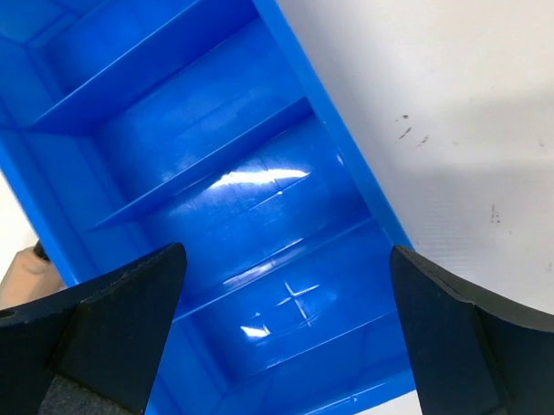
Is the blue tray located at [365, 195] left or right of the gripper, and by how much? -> 4 cm to the right
